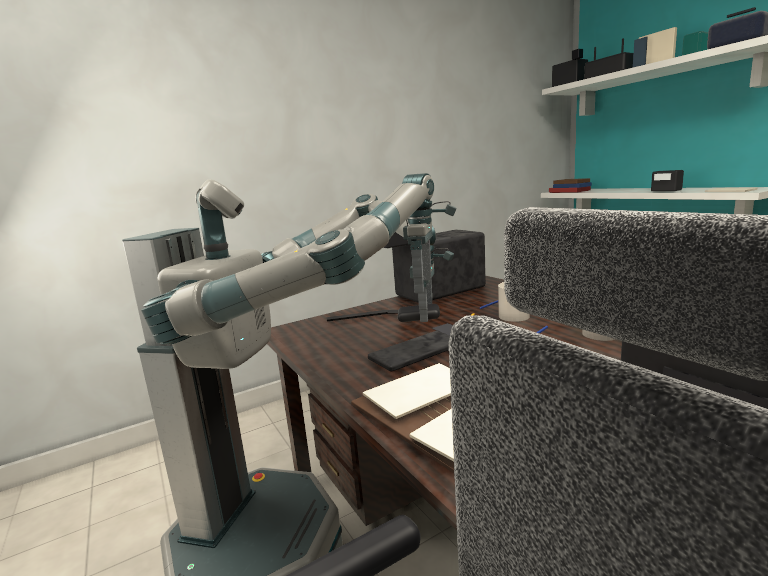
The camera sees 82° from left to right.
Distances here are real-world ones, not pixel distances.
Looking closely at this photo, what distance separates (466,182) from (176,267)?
2.622 meters

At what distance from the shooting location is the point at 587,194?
10.645 ft

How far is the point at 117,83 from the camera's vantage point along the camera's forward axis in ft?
7.042

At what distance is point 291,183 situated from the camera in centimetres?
267.6

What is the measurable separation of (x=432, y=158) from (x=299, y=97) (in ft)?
3.401

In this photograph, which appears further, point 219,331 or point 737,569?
point 219,331

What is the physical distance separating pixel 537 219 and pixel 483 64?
3230 mm

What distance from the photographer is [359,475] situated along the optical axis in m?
1.650

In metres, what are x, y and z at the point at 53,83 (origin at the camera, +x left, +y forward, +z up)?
(1.517, 2.024, 0.939)

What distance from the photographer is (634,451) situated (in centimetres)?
42.2

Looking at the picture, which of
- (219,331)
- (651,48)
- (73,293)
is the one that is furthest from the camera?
(651,48)

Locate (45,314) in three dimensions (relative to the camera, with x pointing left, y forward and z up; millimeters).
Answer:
(1662, 2165, -130)

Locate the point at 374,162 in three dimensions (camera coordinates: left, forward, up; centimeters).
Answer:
(6.3, 293.8, 83.6)

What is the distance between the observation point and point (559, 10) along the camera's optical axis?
3.542 m

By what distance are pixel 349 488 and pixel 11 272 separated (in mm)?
1858

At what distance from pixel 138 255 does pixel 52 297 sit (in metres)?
1.378

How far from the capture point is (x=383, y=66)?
2.847 metres

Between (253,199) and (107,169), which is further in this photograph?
(253,199)

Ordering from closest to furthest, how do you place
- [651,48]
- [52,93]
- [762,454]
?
[762,454] → [52,93] → [651,48]

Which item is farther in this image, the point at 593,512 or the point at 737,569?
the point at 593,512

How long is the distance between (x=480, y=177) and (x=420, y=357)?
7.771 ft

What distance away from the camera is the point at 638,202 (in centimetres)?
335.4

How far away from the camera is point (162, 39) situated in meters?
2.208
